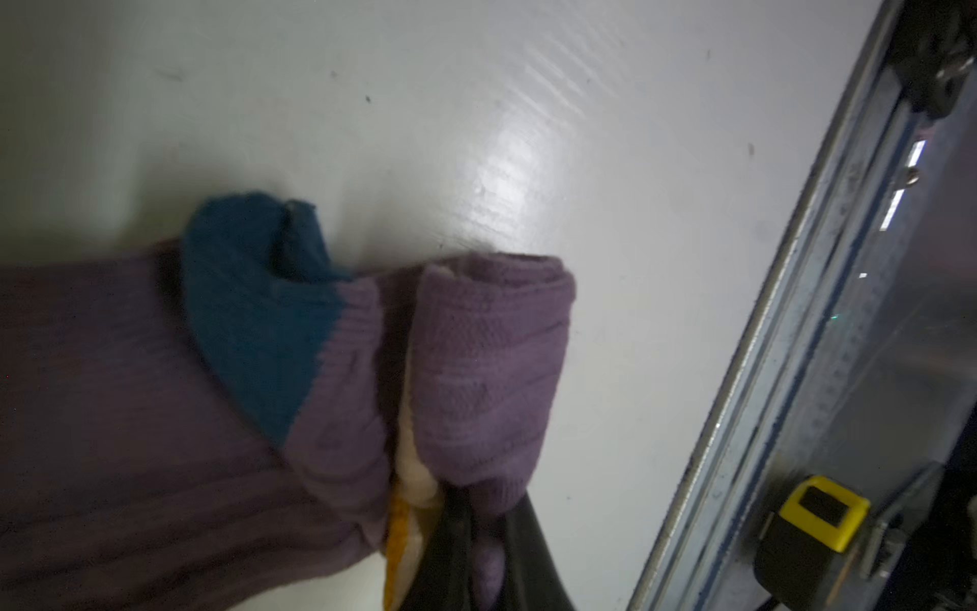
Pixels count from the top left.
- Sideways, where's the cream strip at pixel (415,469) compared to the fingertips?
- Left by 1.6 cm.
